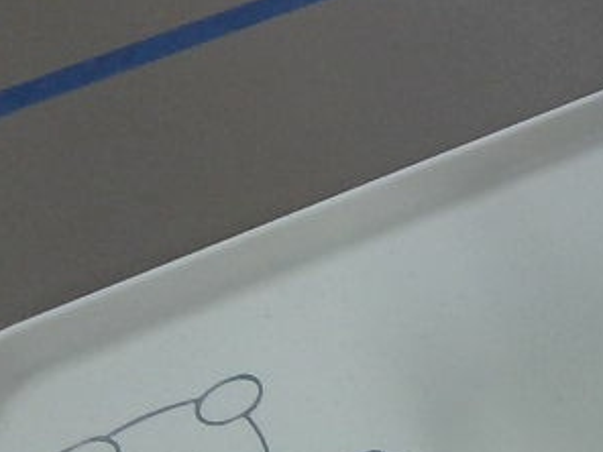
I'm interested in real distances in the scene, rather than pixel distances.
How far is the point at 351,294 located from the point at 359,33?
9.6 cm

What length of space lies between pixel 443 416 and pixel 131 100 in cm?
14.5

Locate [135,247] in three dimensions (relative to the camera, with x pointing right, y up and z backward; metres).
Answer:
(-0.050, -0.007, -0.295)

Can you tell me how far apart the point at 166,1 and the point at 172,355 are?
0.13m

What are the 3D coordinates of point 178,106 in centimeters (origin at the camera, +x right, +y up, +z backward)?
(-3.9, 3.9, -31.6)

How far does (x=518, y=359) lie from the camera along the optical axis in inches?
10.52

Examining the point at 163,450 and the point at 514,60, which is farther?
the point at 514,60

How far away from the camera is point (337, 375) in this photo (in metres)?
0.27

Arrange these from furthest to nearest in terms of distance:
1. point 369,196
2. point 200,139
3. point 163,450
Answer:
point 200,139 → point 369,196 → point 163,450

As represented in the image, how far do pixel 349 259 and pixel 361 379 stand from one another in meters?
0.04

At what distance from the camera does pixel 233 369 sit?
274 mm

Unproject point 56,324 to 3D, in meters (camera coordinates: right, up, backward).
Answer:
(-0.069, -0.028, -0.278)

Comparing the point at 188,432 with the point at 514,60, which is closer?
the point at 188,432

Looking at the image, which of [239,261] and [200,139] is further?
[200,139]

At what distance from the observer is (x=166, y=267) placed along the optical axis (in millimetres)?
280

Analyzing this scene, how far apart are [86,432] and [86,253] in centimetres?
5.5

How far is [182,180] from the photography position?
304 millimetres

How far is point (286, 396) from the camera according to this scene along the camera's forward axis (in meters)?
0.27

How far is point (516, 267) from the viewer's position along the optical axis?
0.28 metres

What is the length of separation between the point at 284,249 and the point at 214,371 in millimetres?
41

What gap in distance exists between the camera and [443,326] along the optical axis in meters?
0.27

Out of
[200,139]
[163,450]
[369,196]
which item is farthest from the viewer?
[200,139]

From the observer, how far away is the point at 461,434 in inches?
10.22
